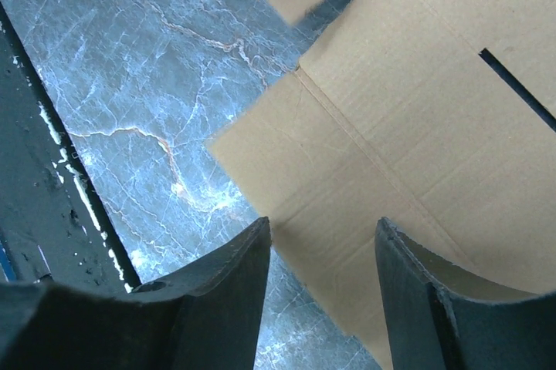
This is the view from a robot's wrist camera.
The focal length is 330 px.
- Tell me how much farther the gripper must advance to line up with the cardboard at (391, 132). Roughly is fine.
- 0.04 m
- Where's the cardboard at (391, 132) relative to the claw, left or right?
- right
